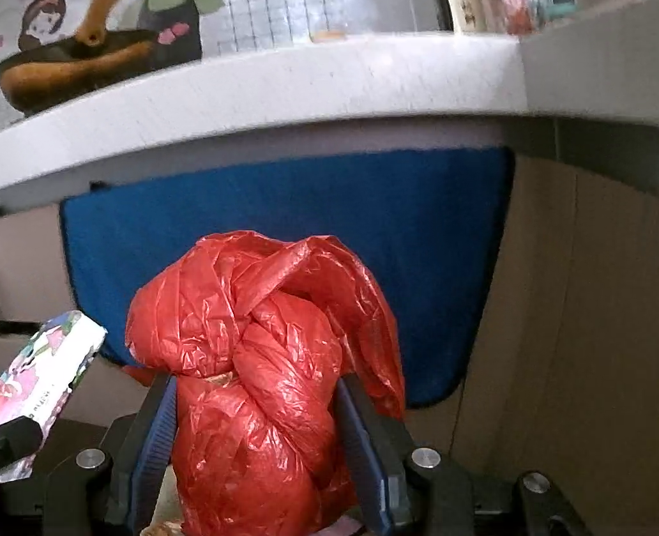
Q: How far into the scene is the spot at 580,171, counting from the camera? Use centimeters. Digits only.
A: 20.4
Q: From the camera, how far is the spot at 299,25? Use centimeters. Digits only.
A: 72.4
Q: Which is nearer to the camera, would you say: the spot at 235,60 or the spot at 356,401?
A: spot at 356,401
